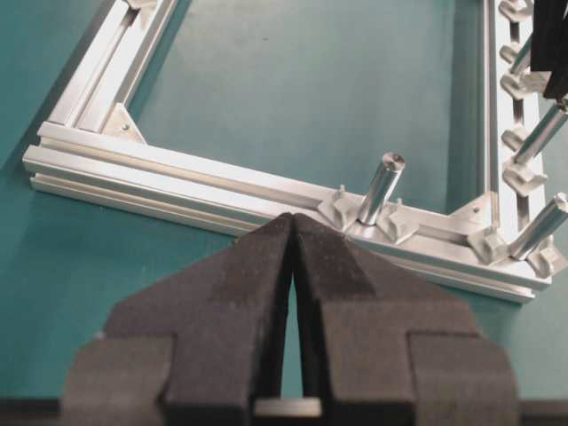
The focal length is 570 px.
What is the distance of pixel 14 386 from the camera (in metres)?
0.277

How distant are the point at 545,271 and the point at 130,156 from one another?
0.806ft

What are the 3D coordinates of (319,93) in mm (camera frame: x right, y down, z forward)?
(32, -83, 409)

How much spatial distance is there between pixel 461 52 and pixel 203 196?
0.261 meters

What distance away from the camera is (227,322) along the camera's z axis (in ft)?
0.249

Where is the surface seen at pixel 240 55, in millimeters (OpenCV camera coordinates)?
(-26, -114, 419)

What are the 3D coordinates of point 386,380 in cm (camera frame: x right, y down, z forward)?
(1.3, 2.1, 6.8)

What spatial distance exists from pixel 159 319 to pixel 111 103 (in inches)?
11.61

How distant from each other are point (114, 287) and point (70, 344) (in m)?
0.038

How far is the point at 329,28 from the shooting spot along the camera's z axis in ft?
1.468

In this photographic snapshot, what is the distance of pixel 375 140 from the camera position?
391 mm

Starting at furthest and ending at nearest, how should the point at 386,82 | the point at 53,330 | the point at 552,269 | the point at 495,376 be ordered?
the point at 386,82 > the point at 552,269 > the point at 53,330 > the point at 495,376

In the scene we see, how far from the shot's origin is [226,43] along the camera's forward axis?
1.390 feet

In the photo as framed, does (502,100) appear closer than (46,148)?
No

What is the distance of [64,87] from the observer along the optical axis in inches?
15.00

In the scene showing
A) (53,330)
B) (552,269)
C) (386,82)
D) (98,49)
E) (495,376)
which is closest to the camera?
(495,376)

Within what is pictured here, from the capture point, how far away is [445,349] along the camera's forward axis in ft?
0.233

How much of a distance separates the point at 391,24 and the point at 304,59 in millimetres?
89

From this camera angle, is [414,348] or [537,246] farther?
[537,246]

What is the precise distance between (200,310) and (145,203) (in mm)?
258

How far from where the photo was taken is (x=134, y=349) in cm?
7.1

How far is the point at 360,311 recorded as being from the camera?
7.8 centimetres
